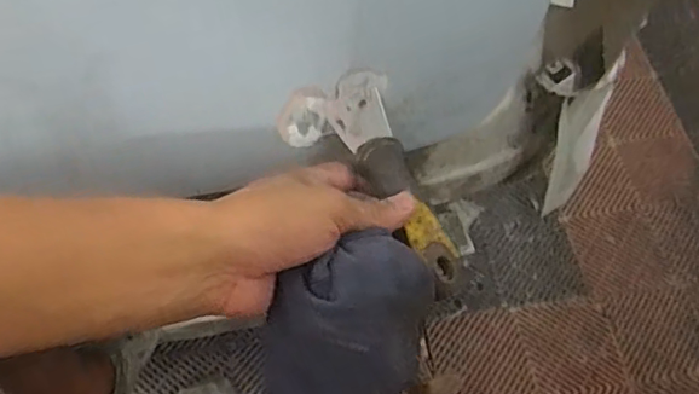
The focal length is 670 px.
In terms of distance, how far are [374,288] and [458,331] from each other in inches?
45.04

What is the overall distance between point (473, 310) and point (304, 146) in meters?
1.109

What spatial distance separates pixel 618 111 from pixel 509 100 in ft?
3.465

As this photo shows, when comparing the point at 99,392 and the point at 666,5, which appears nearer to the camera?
the point at 99,392

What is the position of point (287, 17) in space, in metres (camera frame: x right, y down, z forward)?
(-0.040, -0.116, 0.436)

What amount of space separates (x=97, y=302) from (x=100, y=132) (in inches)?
5.64

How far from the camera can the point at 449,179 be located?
35.88 inches

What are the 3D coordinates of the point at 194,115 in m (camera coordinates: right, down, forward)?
(-0.100, -0.052, 0.433)

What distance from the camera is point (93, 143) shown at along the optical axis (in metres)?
0.422

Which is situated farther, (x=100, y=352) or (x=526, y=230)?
(x=526, y=230)

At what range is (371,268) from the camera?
14.78 inches

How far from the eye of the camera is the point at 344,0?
437 millimetres

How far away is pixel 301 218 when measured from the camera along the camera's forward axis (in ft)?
1.190

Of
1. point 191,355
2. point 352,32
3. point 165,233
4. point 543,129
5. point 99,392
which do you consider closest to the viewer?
point 165,233

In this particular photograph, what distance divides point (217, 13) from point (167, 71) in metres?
0.048

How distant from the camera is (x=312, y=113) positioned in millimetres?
455

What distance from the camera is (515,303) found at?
4.923 feet

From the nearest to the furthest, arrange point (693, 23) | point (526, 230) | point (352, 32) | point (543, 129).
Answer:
point (352, 32), point (543, 129), point (526, 230), point (693, 23)

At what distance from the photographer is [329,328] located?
37.1cm

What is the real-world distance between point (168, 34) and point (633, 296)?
4.406ft

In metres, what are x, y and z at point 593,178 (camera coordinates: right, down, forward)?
(0.592, -0.046, 1.639)

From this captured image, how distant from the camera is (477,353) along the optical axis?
1.441 m

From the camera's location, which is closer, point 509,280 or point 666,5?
point 509,280
